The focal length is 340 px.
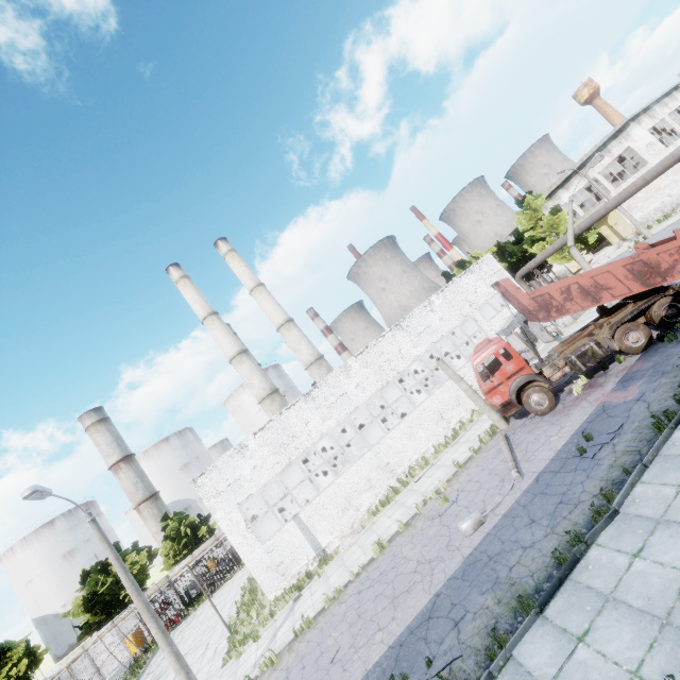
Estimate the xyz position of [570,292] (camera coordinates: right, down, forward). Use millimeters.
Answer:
(9583, -1970, 14164)

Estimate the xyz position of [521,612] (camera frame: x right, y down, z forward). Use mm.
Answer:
(3965, 5965, 7441)

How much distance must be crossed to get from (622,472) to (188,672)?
15755mm

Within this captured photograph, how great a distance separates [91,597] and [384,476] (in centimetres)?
3841

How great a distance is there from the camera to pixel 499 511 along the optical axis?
11.2 meters

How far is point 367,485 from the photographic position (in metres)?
20.4

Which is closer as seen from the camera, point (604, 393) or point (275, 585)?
point (604, 393)

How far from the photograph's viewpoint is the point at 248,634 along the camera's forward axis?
16.5 meters

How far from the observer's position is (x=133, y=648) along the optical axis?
28609 mm

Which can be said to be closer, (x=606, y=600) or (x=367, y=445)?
(x=606, y=600)

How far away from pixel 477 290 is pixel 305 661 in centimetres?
2356

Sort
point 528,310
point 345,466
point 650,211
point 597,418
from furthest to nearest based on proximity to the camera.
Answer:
point 650,211 → point 345,466 → point 528,310 → point 597,418

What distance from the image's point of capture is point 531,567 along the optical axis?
326 inches

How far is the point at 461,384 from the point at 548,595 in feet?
34.6

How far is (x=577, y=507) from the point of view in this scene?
895 cm

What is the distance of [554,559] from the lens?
7.75 meters

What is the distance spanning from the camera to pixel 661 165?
54.7 ft

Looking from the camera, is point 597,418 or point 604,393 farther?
point 604,393

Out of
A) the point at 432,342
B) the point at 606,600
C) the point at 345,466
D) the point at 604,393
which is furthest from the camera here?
the point at 345,466

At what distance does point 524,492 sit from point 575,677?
5.91m

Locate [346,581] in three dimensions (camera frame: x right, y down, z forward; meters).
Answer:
(0.29, 10.26, 14.44)

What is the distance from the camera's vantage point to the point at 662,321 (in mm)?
13398

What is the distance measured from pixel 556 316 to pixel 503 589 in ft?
35.0
